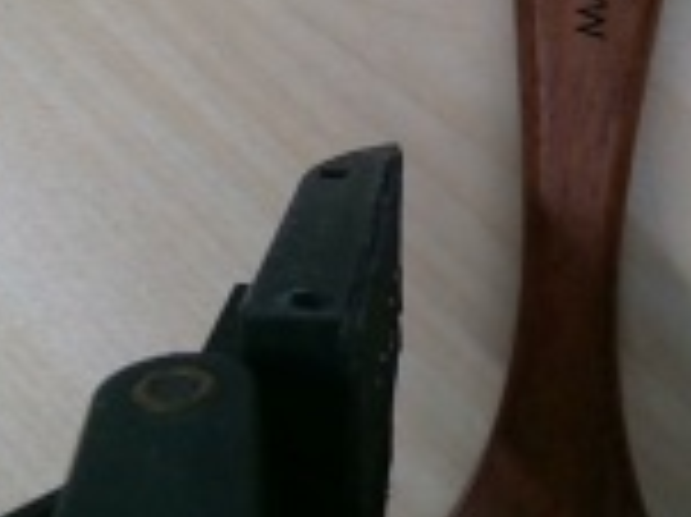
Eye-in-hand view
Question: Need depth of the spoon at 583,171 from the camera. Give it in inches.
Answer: ~4.8 inches.

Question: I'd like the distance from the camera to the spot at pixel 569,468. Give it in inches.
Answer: ~3.9 inches.

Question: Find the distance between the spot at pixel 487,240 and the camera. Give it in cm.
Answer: ~13.2 centimetres.

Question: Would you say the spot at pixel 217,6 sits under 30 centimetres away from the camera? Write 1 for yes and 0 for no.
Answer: 1

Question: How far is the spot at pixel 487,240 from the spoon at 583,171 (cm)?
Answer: ~1.7 centimetres.

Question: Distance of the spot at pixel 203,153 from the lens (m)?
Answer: ~0.137 metres.

